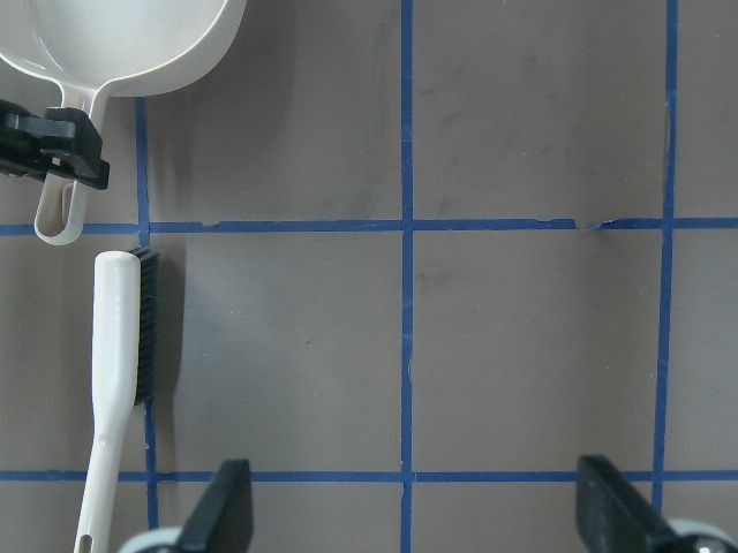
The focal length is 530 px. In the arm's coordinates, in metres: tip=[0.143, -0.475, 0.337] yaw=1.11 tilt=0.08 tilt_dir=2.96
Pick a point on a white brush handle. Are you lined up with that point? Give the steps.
White brush handle: at (117, 267)
Spot straight below the gripper: (394, 334)
Offset right in the picture: about -0.229 m
Offset up in the picture: about 0.065 m
Picture right, in the arm's axes = (cos(yaw), sin(yaw)) = (cos(1.11), sin(1.11)) = (0.445, 0.896)
Picture up, in the arm's axes = (-sin(yaw), cos(yaw)) = (-0.896, 0.445)
Move = offset right * picture right + offset up * picture up = -0.229 * (0.445, 0.896) + 0.065 * (-0.896, 0.445) = (-0.160, -0.176) m
Target = tip + move = (0.143, -0.475) + (-0.160, -0.176) = (-0.017, -0.651) m
Length of the move = sqrt((-0.160)^2 + (-0.176)^2) = 0.238 m
Lined up (within 0.02 m)? 0.238 >= 0.02, so no
